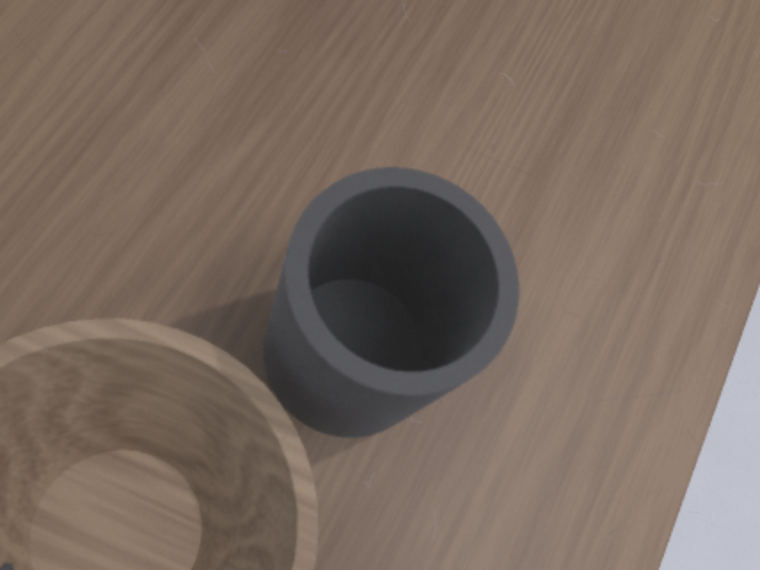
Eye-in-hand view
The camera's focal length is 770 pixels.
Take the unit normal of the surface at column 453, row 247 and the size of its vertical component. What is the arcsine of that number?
0 degrees
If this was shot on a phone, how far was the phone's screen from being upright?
67 degrees
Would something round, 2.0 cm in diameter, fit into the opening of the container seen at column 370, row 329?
Yep
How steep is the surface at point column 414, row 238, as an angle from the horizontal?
90 degrees
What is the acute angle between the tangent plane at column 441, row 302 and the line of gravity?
1 degree
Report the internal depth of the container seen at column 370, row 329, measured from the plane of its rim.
6.2 cm
